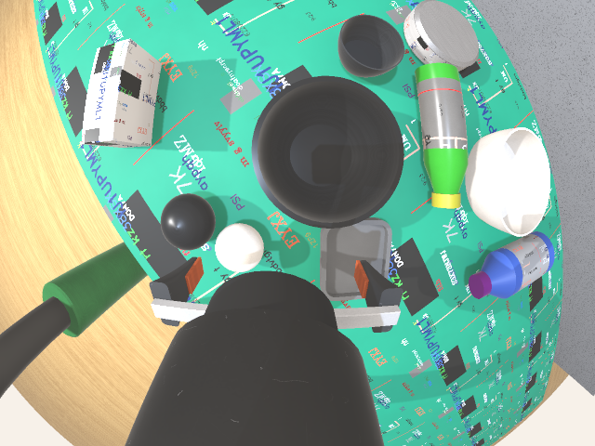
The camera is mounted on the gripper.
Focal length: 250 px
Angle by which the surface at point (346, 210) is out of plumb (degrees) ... 17 deg
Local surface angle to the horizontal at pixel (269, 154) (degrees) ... 65 deg
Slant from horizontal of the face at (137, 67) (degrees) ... 90 deg
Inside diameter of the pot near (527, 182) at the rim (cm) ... 11.4 cm
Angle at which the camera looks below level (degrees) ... 78 deg
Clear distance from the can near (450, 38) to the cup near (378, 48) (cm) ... 3.5 cm
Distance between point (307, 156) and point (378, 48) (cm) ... 13.3 cm
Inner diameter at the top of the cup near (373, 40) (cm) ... 5.5 cm
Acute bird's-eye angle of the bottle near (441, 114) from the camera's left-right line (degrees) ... 86 deg
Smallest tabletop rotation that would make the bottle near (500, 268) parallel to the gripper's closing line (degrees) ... 14 deg
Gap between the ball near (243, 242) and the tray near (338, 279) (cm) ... 5.3 cm
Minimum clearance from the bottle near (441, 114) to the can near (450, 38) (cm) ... 0.8 cm
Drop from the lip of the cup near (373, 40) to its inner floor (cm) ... 3.6 cm
